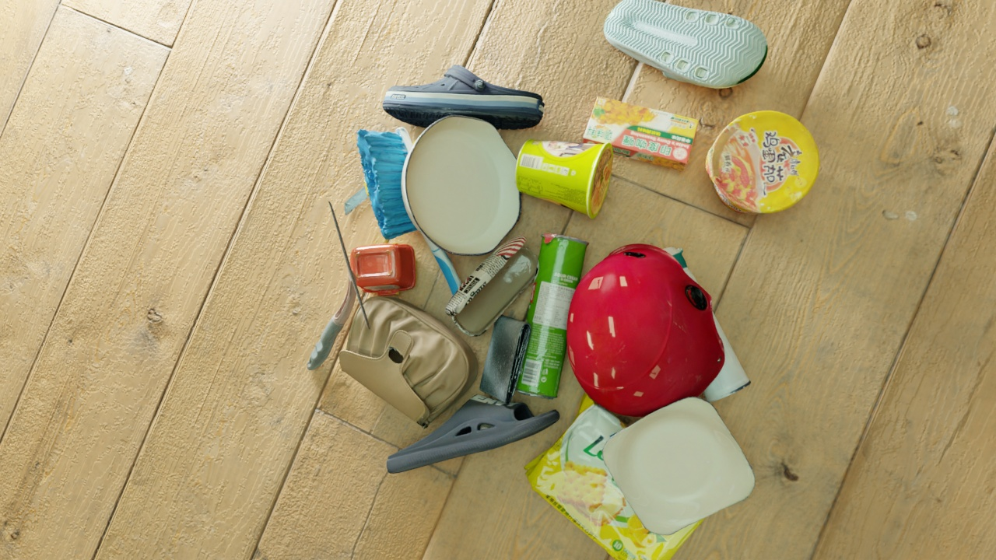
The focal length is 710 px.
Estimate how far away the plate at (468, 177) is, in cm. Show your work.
Edge pixels: (459, 115), (459, 255)
True size across the view ≈ 20.5 cm
Apparent size = 255 - 115 = 140 px
Depth = focal length * true size / apparent size = 710 * 20.5 / 140 = 104.0 cm
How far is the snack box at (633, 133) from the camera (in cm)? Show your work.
Edge pixels: (588, 119), (692, 146)
True size across the view ≈ 15.9 cm
Apparent size = sqrt((692 - 588)^2 + (146 - 119)^2) = 107 px
Depth = focal length * true size / apparent size = 710 * 15.9 / 107 = 105.5 cm
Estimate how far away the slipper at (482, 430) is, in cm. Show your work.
Edge pixels: (387, 457), (559, 414)
True size across the view ≈ 25.8 cm
Apparent size = sqrt((559 - 387)^2 + (457 - 414)^2) = 177 px
Depth = focal length * true size / apparent size = 710 * 25.8 / 177 = 103.5 cm
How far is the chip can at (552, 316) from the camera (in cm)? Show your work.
Edge pixels: (565, 235), (533, 396)
True size across the view ≈ 24.1 cm
Apparent size = sqrt((565 - 533)^2 + (396 - 235)^2) = 164 px
Depth = focal length * true size / apparent size = 710 * 24.1 / 164 = 104.3 cm
